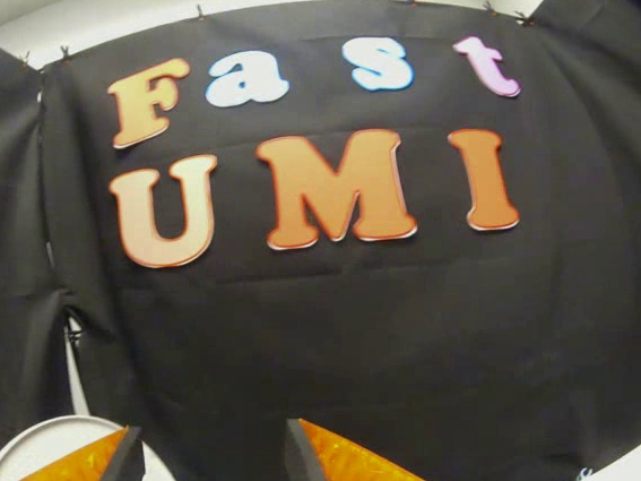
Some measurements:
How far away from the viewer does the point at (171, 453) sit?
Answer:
103.4 cm
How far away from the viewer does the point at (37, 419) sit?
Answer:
70.5 cm
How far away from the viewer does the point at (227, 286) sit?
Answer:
98.5 cm
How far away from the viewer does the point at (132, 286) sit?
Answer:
101.7 cm
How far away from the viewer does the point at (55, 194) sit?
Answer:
95.0 cm
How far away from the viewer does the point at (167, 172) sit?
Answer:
99.1 cm
